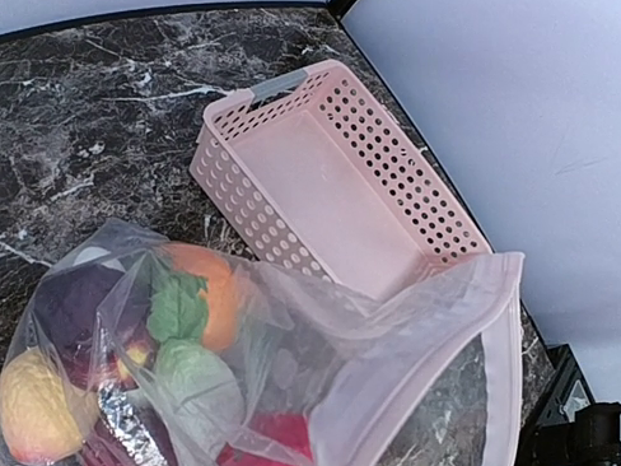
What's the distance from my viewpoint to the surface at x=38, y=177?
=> 33.2 cm
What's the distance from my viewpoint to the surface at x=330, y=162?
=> 51.2 cm
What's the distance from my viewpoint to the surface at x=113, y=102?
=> 40.0 cm
